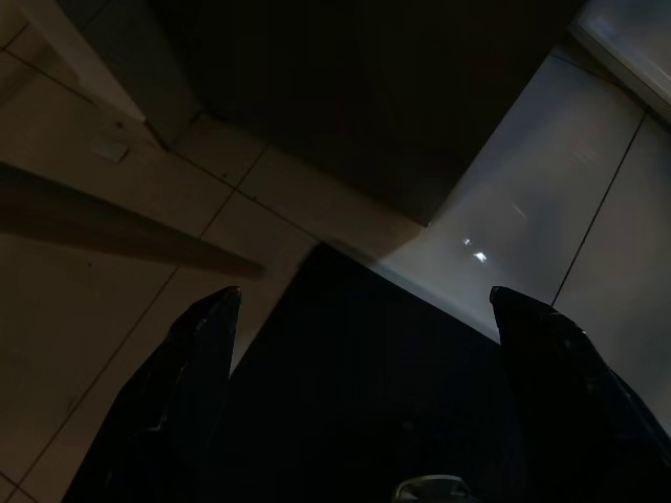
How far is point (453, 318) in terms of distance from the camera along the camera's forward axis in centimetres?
68.5

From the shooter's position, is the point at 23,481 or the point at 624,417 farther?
the point at 23,481

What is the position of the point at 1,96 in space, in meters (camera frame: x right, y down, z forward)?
(-0.668, -0.311, 0.828)

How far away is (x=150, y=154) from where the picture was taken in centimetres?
79.6

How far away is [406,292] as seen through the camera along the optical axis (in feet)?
2.292

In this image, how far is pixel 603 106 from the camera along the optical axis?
2.668 ft

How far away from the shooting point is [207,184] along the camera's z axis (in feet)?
2.543

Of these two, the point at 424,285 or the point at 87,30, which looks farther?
the point at 424,285

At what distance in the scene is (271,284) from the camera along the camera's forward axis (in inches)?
27.96

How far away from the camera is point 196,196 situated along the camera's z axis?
769 mm

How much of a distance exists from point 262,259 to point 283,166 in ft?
0.604

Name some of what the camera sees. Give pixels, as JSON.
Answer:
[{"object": "dark mat", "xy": [356, 398]}]

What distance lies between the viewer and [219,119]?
2.677 ft

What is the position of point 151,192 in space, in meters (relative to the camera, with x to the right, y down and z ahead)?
(-0.342, -0.112, 0.775)

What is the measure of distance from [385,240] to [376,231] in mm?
22

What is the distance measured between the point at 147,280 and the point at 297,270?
25.9 centimetres

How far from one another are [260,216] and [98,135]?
368 mm

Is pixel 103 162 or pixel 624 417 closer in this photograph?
pixel 624 417
